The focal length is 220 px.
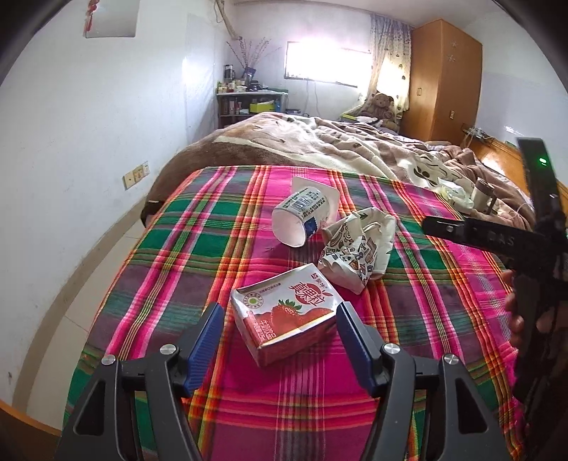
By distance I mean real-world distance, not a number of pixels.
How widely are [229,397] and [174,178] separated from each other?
1.855 feet

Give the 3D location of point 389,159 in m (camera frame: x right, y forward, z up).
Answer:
(0.426, 0.739, 0.356)

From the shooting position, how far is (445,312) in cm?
17.6

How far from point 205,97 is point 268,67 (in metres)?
0.927

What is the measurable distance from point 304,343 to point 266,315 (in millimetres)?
33

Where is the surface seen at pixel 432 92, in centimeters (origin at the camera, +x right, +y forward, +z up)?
(142.3, 128.3, 148.6)

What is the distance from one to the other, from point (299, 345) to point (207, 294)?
0.305 feet

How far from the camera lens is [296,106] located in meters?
2.179

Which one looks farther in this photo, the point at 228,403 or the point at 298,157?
the point at 298,157

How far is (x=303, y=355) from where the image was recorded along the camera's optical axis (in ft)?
0.485

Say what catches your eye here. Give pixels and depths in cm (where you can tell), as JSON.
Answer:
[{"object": "wardrobe", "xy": [443, 82]}, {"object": "crumpled patterned paper bag", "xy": [359, 248], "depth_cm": 19.2}, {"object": "white wall", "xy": [89, 159]}, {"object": "red strawberry milk carton", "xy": [287, 315], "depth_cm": 13.7}, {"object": "white tipped-over cup", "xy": [301, 222], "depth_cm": 20.2}, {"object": "mug", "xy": [482, 192]}]

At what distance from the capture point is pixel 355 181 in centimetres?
38.3

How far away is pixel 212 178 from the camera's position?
14.26 inches

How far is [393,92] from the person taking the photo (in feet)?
5.871

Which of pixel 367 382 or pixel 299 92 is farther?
pixel 299 92

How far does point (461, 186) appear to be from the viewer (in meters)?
0.683

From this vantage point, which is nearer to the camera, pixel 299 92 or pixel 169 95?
pixel 169 95

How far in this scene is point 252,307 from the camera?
139 mm
